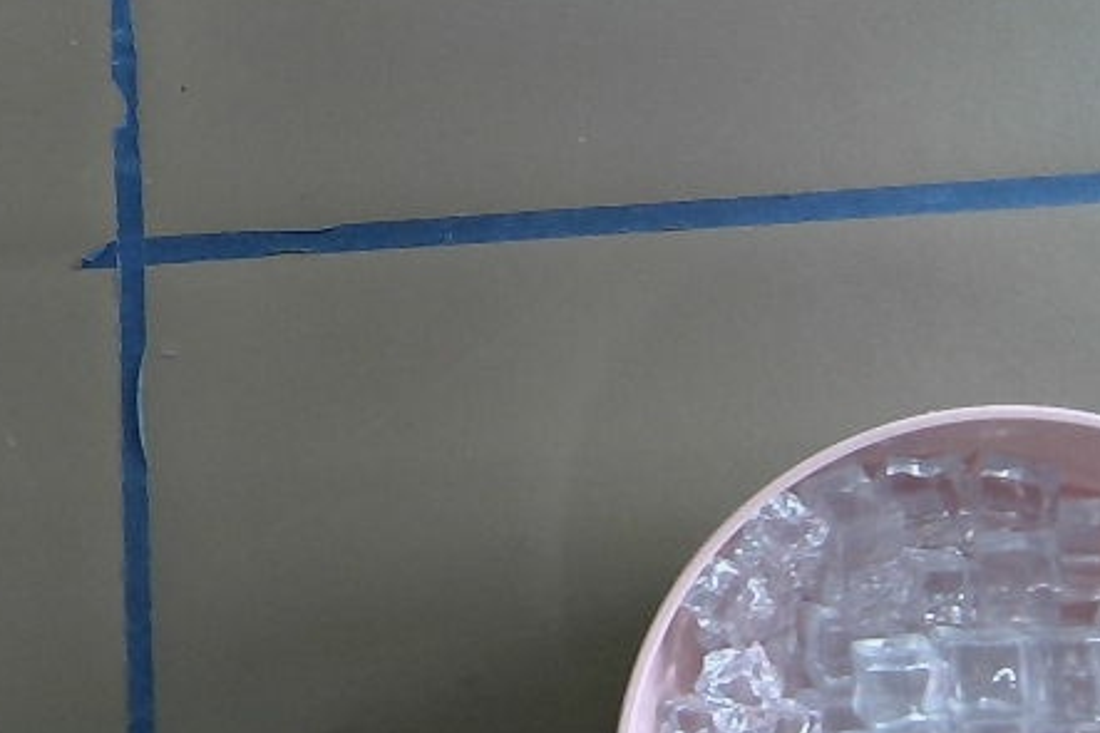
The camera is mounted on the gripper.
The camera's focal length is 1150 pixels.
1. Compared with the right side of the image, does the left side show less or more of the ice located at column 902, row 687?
less
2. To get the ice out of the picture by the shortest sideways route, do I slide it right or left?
right
